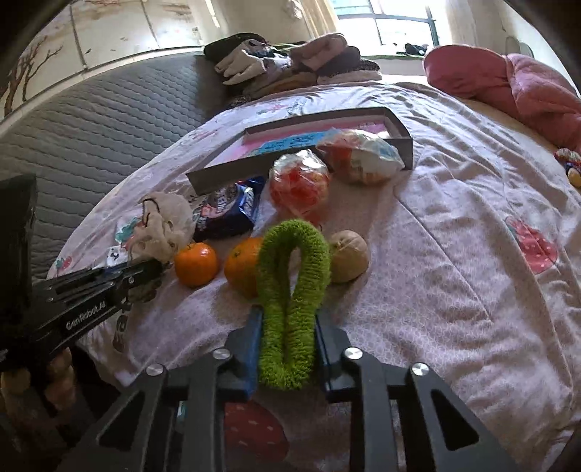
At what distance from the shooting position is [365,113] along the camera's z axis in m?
0.349

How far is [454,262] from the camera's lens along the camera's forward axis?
115 mm

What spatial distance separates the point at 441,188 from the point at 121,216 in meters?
0.463

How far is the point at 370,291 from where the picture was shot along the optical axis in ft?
0.414

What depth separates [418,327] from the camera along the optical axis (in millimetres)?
99

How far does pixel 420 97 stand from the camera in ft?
1.457

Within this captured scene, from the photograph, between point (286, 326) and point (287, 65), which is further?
point (287, 65)

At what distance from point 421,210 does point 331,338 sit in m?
0.132

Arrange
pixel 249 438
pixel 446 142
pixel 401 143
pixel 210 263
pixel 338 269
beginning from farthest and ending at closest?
pixel 446 142 → pixel 401 143 → pixel 210 263 → pixel 338 269 → pixel 249 438

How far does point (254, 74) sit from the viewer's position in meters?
1.030

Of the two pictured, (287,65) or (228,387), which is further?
(287,65)

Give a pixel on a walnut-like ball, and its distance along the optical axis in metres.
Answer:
(349, 256), 0.127 metres

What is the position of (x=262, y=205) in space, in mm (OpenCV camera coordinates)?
(-26, -49, 220)

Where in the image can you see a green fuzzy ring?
(291,291)

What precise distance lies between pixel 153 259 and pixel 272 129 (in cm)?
37.6

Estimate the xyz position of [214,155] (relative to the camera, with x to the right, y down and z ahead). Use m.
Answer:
(-0.130, -0.175, 0.353)

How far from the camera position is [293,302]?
0.341ft

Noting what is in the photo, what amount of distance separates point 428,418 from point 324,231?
0.480ft

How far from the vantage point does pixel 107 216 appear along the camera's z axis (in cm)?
37.0
